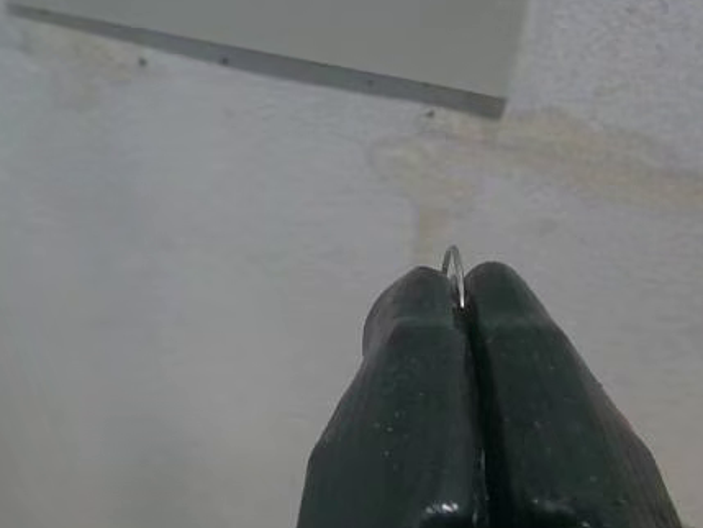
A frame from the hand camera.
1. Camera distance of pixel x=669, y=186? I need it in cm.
~28.5cm
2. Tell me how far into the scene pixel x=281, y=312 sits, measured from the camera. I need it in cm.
~39.7cm
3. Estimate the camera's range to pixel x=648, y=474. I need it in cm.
~6.1cm
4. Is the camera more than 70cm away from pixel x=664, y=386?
No
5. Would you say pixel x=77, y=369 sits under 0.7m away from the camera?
Yes
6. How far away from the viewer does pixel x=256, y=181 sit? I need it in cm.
~36.6cm
